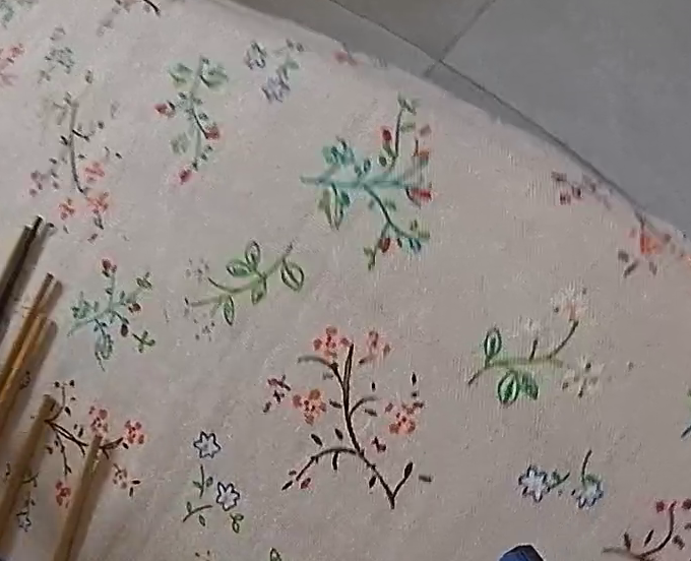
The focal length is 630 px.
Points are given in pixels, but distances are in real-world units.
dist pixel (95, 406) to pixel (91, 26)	0.180 metres
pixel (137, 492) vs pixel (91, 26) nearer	pixel (137, 492)
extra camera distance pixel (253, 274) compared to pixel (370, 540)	0.032 metres
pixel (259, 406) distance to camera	0.198 metres
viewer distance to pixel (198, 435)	0.204 metres
